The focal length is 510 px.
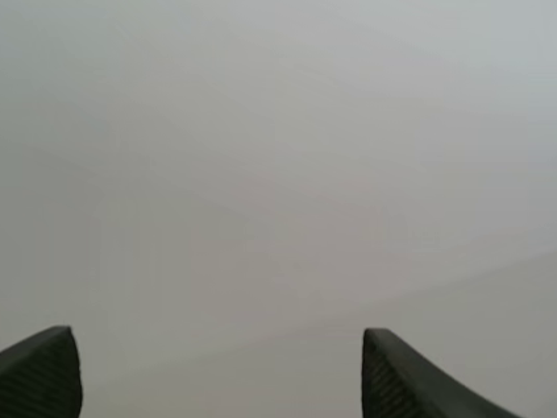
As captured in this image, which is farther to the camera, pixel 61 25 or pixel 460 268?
pixel 460 268

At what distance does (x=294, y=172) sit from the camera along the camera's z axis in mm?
340

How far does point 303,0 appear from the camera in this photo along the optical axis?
12.39 inches

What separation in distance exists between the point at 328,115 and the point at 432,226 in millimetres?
105

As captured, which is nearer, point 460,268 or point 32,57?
point 32,57

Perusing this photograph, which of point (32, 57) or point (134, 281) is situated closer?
point (32, 57)

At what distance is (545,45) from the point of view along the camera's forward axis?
1.054 ft

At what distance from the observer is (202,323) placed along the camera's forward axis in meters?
0.37

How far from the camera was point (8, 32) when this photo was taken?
31.7 centimetres

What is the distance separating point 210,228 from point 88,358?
138 millimetres

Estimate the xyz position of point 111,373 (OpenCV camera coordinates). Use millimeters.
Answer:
(-126, 124, 382)

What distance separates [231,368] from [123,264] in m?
0.11

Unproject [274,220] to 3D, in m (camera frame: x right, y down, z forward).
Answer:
(-0.003, 0.008, 0.349)

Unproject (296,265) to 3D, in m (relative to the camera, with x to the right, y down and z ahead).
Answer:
(0.013, 0.040, 0.359)

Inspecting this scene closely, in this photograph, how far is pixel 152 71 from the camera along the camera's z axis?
32.4 centimetres

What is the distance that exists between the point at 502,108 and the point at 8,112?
320 mm

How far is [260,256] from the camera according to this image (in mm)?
356

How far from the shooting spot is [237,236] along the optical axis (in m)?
0.35

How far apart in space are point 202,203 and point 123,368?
0.14 metres

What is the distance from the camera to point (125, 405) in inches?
15.40

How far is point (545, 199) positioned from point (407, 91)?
123mm
